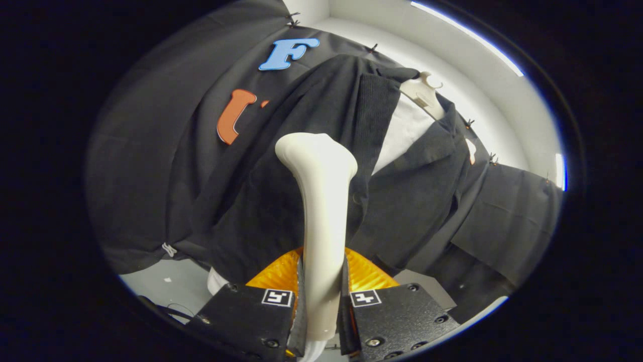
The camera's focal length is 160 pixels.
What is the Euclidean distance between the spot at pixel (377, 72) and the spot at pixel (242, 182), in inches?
13.0 inches
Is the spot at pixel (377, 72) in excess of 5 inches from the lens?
Yep
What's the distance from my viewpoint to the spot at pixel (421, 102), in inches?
9.8 inches
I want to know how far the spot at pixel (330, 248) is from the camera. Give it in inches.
4.3 inches
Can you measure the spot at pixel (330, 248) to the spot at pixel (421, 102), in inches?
13.6 inches
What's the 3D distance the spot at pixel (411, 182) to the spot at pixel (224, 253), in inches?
13.7 inches
